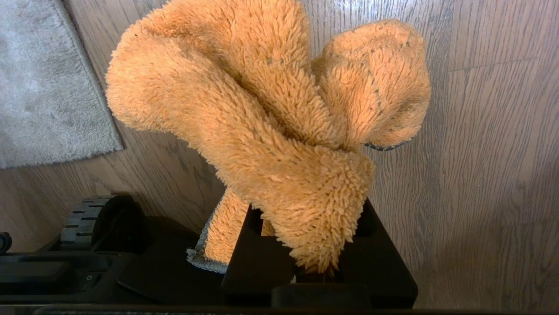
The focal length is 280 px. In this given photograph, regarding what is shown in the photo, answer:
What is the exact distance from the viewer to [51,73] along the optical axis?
1.337 feet

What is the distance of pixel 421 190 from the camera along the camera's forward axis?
498 mm

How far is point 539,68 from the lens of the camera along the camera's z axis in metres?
0.401

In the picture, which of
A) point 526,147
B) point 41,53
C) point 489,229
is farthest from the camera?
point 489,229

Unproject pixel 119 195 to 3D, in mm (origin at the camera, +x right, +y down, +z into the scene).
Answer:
(-272, 69, 482)

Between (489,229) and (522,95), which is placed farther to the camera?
(489,229)

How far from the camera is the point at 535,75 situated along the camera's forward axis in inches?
15.92

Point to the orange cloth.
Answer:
(262,110)

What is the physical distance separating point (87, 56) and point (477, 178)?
661 mm

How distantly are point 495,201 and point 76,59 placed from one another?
2.378ft

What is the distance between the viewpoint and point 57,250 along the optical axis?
406 mm

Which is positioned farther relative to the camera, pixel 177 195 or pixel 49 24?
pixel 177 195

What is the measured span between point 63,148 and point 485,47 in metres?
0.661

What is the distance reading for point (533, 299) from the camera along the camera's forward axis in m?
0.587

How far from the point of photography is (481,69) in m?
0.405

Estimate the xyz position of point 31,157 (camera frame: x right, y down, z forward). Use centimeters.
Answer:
(-41.1, 0.4, 46.6)

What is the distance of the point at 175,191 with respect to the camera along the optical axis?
0.513 m

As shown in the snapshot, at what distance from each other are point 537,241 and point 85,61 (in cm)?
84.5
